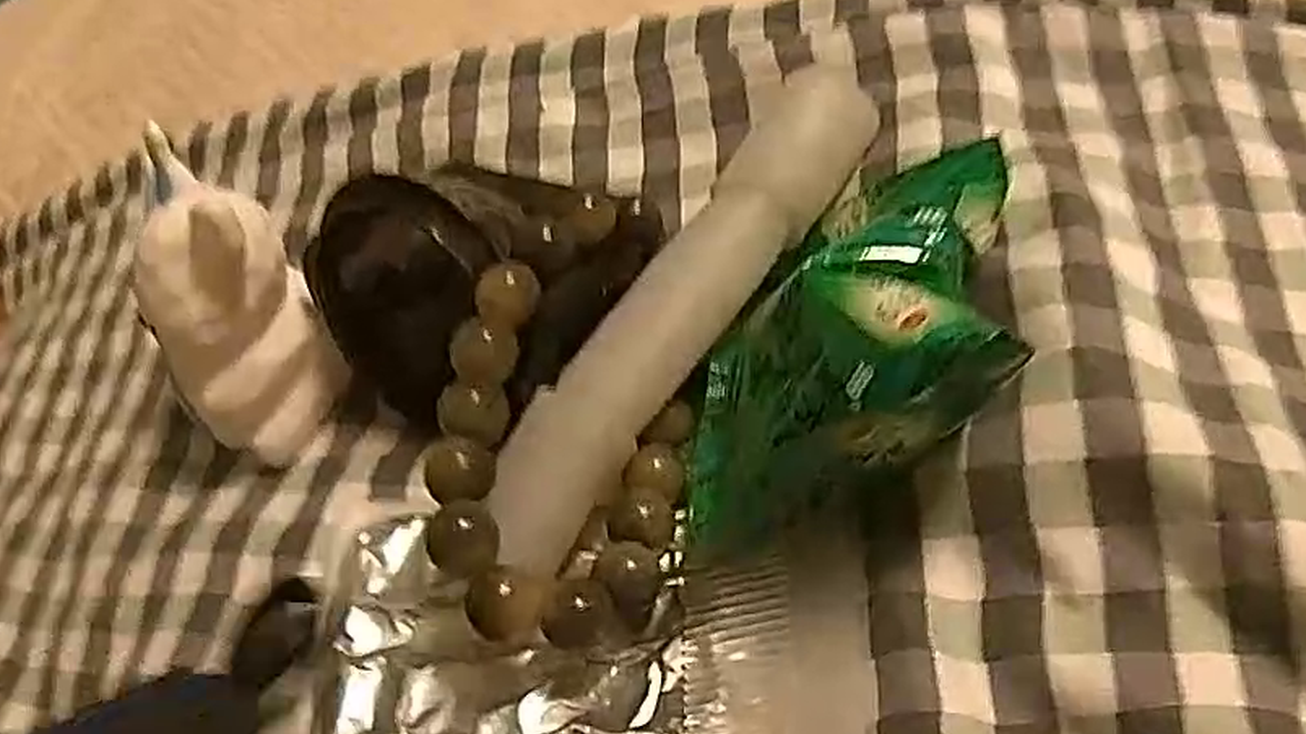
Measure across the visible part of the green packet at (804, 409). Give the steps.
Actual size: about 7.4 cm
Endpoints: (691, 523), (1001, 213)
Apparent size = sqrt((1001 - 691)^2 + (523 - 213)^2) = 438 px
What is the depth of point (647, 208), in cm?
19.3
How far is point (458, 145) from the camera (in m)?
0.244
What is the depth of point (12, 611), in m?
0.197
